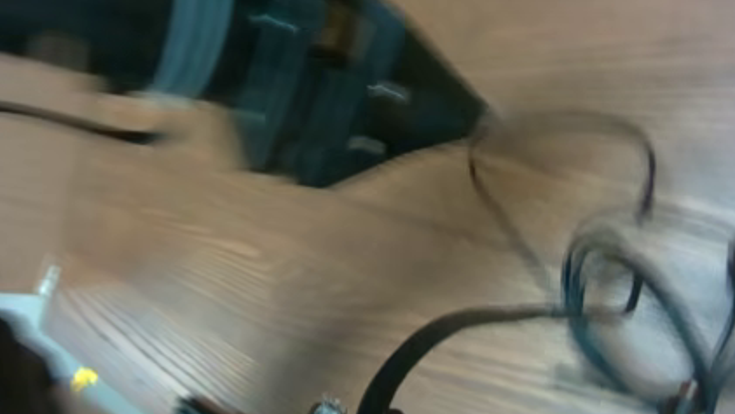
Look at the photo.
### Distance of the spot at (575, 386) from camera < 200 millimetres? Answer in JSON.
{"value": false}

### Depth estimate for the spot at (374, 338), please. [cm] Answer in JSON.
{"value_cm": 56.7}

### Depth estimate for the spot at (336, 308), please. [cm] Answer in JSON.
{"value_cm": 60.0}

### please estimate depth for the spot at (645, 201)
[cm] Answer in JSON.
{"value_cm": 44.5}

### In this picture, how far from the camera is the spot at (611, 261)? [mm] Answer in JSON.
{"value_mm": 452}

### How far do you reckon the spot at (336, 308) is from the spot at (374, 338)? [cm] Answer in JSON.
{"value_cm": 5.8}

